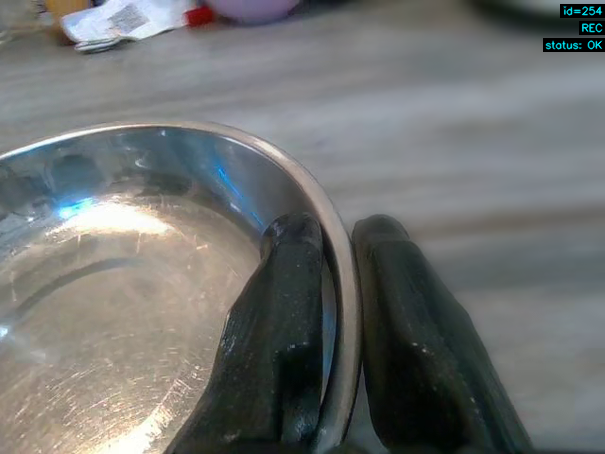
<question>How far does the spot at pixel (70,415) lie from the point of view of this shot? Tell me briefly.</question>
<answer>Roughly 110 mm from the viewpoint.</answer>
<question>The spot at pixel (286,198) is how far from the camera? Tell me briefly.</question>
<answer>Looks like 131 mm.</answer>
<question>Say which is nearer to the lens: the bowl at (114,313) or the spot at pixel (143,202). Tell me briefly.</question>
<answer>The bowl at (114,313) sits closer.</answer>
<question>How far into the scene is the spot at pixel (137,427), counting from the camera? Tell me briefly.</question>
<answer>Somewhere near 105 mm.</answer>
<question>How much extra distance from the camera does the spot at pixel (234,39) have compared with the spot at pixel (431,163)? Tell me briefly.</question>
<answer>Close to 195 mm.</answer>
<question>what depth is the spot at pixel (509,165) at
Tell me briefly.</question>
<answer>About 169 mm from the camera.</answer>
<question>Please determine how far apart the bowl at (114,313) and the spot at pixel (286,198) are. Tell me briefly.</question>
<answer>~73 mm</answer>
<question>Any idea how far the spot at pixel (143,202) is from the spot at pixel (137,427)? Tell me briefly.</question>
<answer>~91 mm</answer>
